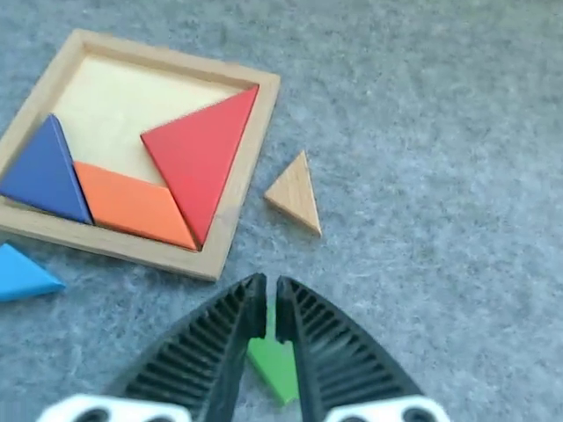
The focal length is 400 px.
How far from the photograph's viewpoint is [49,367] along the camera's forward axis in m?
0.159

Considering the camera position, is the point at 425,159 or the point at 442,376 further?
the point at 425,159

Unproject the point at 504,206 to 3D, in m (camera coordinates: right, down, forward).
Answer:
(0.111, -0.003, 0.208)

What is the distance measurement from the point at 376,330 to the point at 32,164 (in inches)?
6.86

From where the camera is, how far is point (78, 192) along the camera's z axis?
0.181 metres

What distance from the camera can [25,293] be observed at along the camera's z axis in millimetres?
164

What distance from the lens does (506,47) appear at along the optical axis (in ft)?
0.845

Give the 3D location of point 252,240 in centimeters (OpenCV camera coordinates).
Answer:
(-1.9, 1.4, 18.9)

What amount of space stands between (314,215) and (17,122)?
15.3cm

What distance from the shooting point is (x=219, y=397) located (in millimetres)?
84

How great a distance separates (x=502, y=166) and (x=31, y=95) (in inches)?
9.89

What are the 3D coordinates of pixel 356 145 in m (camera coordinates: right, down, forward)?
(0.035, -0.036, 0.216)

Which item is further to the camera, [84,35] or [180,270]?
[84,35]

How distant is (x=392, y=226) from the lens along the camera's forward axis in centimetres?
19.8

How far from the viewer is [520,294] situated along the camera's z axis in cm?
18.9

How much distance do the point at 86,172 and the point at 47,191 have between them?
18 mm

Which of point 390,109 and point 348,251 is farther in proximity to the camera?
point 390,109

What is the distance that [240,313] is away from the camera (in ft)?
0.347

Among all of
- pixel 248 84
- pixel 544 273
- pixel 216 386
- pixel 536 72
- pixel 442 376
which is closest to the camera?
pixel 216 386

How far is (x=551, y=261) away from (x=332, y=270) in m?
0.110

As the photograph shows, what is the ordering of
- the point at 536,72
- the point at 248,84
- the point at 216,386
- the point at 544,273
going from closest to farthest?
the point at 216,386, the point at 544,273, the point at 248,84, the point at 536,72

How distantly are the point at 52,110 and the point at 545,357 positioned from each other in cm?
26.7

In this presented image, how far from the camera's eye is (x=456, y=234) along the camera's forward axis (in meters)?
0.199
